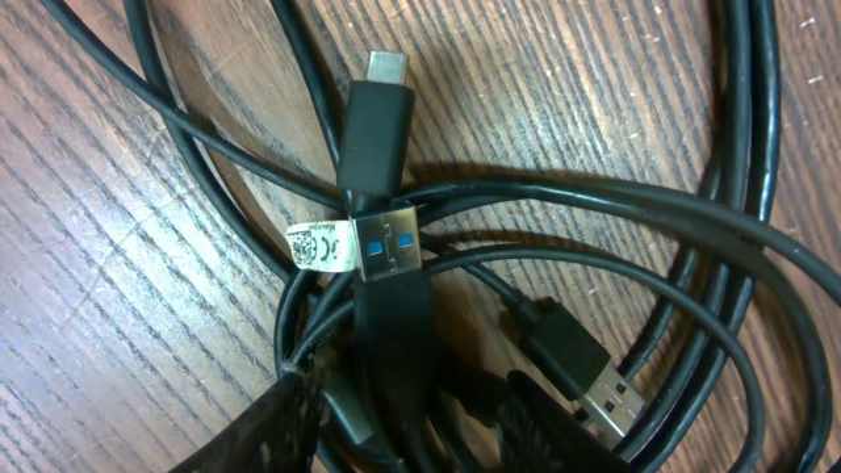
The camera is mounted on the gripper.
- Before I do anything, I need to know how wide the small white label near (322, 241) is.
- 1.1 cm
